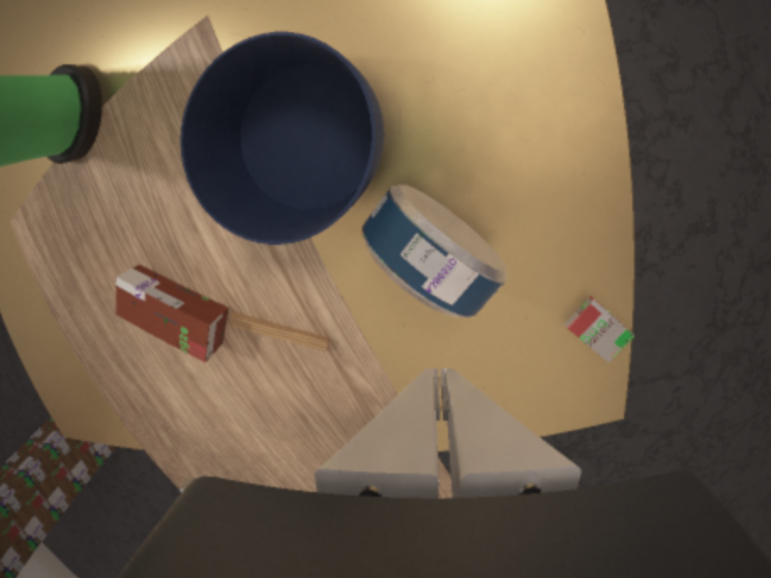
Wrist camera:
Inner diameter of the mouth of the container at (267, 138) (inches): 4
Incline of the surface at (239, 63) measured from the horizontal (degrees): 88
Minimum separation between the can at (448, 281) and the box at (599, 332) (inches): 3
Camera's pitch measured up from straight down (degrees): 24
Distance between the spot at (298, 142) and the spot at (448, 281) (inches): 6
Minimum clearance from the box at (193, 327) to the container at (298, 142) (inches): 4
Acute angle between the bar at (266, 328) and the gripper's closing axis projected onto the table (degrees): 13
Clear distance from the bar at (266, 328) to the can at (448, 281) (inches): 4
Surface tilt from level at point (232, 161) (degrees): 81
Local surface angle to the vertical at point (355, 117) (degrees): 90
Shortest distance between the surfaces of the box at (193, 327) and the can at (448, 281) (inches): 6
